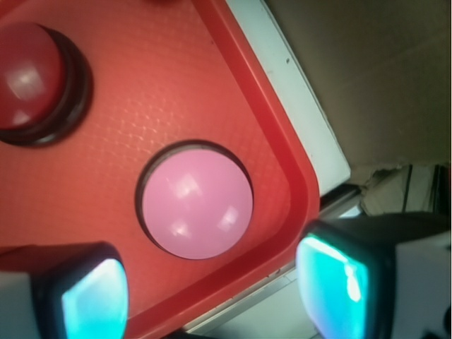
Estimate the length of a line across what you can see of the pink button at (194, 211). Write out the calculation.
True size ≈ 7.8 cm
Endpoints: (194, 140), (194, 259)
Apparent size = 259 - 140 = 119 px
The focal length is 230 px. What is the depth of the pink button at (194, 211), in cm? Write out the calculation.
Distance from the camera = focal length · true size / apparent size = 230 · 7.8 / 119 = 15.1 cm
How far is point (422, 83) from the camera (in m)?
0.12
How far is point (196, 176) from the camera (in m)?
0.15
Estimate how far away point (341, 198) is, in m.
0.21
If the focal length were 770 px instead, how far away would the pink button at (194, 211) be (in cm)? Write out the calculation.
Distance from the camera = focal length · true size / apparent size = 770 · 7.8 / 119 = 50.5 cm
